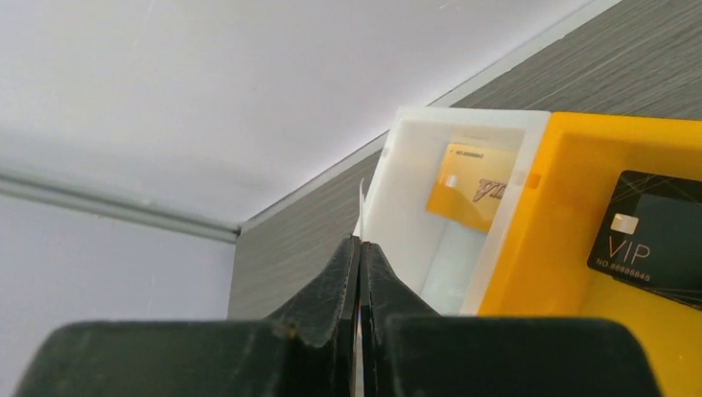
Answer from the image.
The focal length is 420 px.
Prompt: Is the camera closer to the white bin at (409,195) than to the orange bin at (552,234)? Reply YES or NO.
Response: NO

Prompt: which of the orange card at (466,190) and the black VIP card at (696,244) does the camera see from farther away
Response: The orange card is further.

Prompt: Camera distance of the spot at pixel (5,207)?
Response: Close to 55.4 cm.

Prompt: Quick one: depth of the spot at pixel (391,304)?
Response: The spot at pixel (391,304) sits about 8.9 cm away.

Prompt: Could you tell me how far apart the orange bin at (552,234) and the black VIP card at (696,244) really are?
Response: roughly 5.8 cm

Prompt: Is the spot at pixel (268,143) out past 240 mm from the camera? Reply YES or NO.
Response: YES

